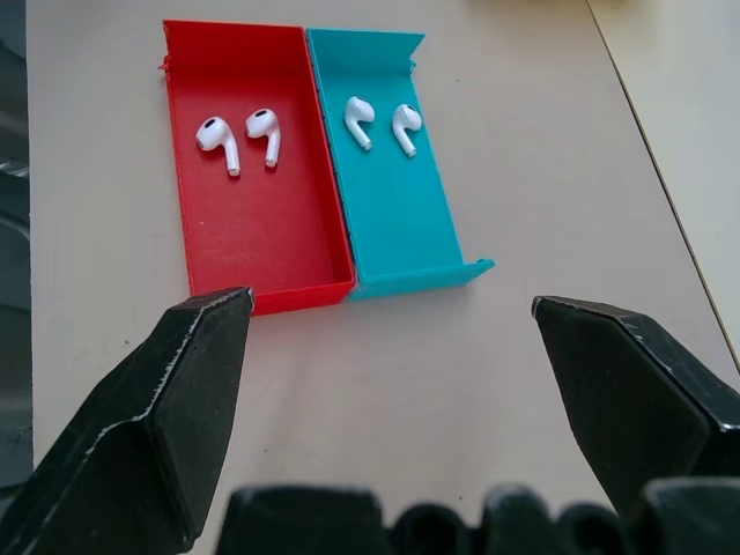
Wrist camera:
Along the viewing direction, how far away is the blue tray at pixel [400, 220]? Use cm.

about 25.8 cm

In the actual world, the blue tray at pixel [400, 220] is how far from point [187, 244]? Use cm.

about 11.3 cm

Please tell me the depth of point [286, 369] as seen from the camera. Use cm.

about 21.4 cm

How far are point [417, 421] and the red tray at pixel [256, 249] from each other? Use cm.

about 11.6 cm

